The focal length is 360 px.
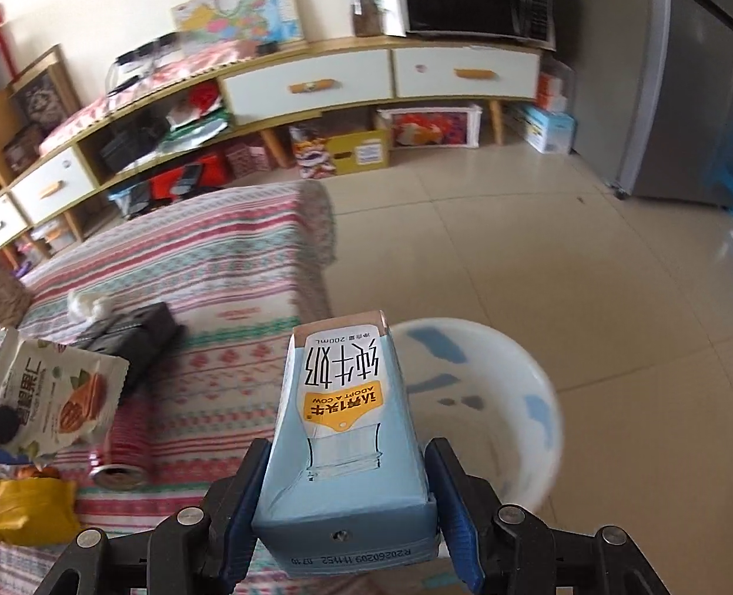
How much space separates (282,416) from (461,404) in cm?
30.8

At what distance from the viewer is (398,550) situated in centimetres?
7.9

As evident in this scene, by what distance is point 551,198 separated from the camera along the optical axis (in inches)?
36.63

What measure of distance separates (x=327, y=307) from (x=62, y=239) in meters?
1.355

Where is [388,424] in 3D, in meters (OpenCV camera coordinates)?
(0.007, 0.037, 0.100)

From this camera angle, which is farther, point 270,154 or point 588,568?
point 270,154

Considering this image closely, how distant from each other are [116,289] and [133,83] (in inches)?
37.37

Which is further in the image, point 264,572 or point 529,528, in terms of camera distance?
point 264,572

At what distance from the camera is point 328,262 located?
62.4 centimetres

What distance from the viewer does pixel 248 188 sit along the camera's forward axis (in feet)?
1.511

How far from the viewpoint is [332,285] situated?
0.761 meters

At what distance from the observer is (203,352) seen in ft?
0.936

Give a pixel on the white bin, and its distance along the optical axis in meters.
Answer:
[520,388], 0.276 meters

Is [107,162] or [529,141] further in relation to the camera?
[529,141]

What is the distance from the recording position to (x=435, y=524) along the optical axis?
78 mm

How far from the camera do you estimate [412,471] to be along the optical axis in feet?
0.274

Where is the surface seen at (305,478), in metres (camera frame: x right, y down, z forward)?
(-0.016, 0.047, 0.085)

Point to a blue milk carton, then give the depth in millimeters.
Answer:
(347, 435), 98 millimeters

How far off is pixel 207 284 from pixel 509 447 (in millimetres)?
343
